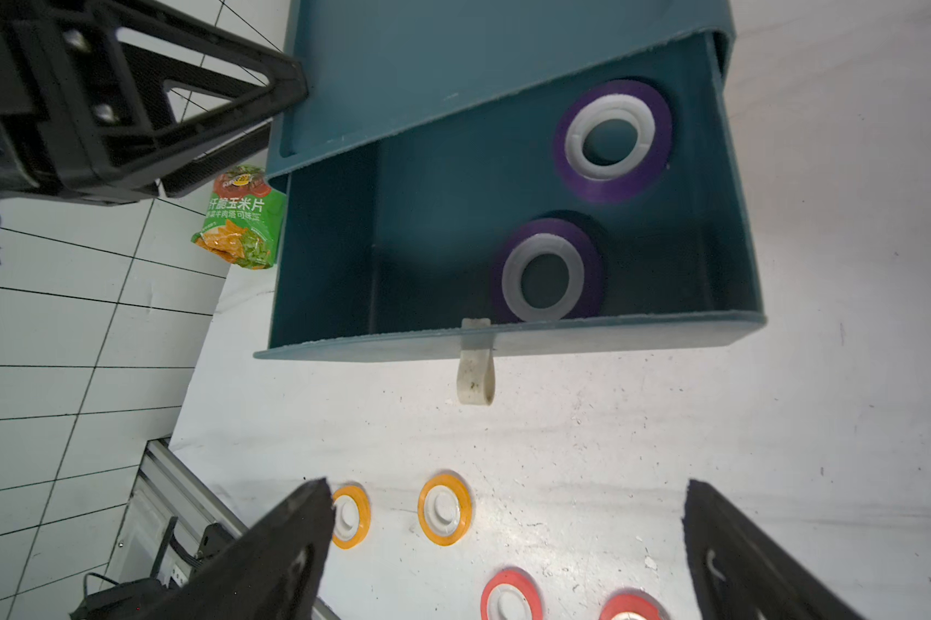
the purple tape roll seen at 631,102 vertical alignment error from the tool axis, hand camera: up: 8.5 centimeters
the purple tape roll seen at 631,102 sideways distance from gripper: right: 6.1 centimeters
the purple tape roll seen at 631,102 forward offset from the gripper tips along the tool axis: 14.2 centimeters
